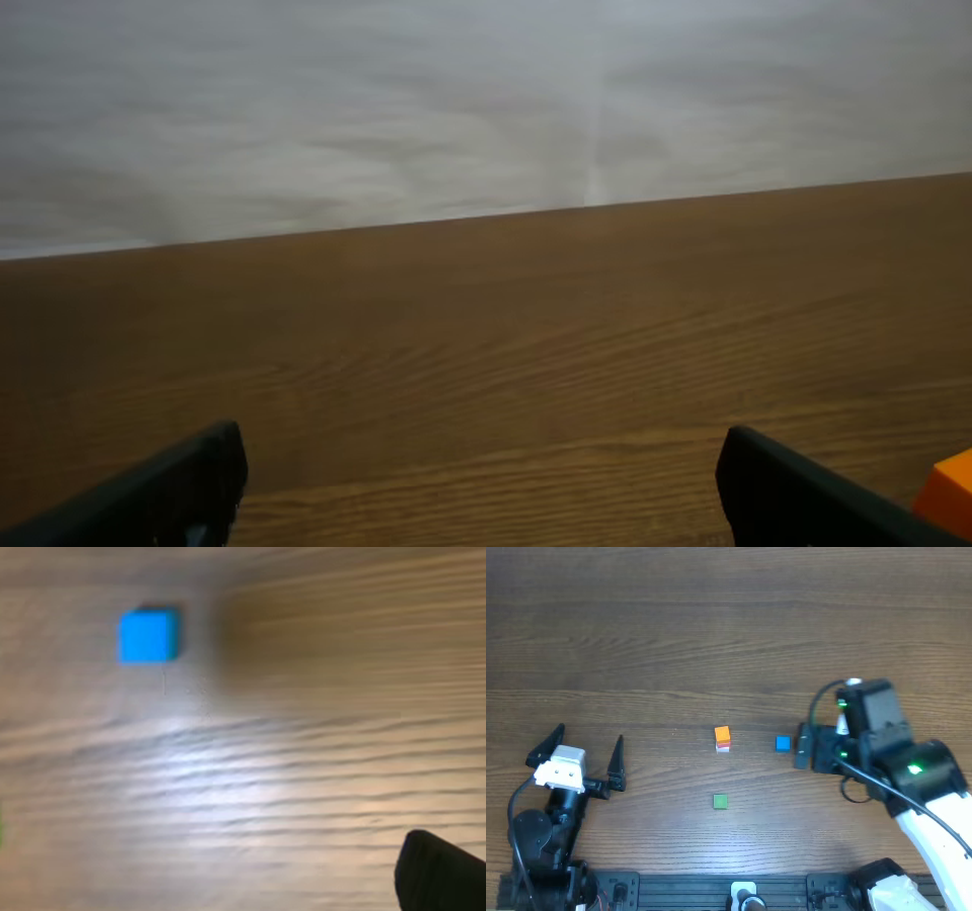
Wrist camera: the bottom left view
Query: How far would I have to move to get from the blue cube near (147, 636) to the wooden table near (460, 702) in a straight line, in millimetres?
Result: 165 mm.
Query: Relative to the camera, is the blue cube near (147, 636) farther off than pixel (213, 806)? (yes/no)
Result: No.
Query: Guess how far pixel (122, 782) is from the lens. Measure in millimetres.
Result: 284 mm.
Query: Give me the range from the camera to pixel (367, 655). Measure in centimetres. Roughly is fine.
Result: 27 cm.
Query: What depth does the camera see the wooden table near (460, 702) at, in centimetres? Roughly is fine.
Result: 27 cm.
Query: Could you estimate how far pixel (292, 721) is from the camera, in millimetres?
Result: 274 mm.
